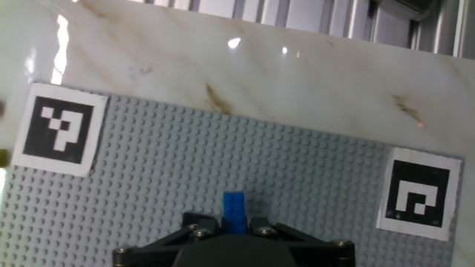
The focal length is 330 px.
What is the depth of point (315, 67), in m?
0.30
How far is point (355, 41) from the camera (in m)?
0.30
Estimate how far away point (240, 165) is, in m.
0.29
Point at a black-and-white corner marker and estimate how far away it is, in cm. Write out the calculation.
Position in the image: (63, 116)
Edge pixels: (50, 171), (68, 89)
Size in pixels = sqrt((68 - 50)^2 + (171 - 89)^2) = 84 px
True size: about 7.1 cm
Depth = focal length * true size / size in pixels = 330 * 7.1 / 84 = 27.9 cm
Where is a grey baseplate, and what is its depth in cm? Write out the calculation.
Position in the image: (180, 154)
Edge pixels: (7, 180), (383, 180)
Size in pixels = 383 - 7 = 376 px
True size: about 32.0 cm
Depth = focal length * true size / size in pixels = 330 * 32.0 / 376 = 28.1 cm
